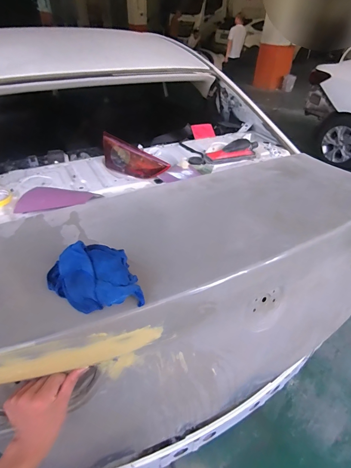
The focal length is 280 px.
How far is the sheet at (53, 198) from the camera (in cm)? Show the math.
Edge pixels: (15, 206), (103, 196)
True size ≈ 25.9 cm
Size in pixels = √((103 − 15)² + (206 − 196)²) = 89 px
Depth = focal length × true size / size in pixels = 280 × 25.9 / 89 = 81.5 cm
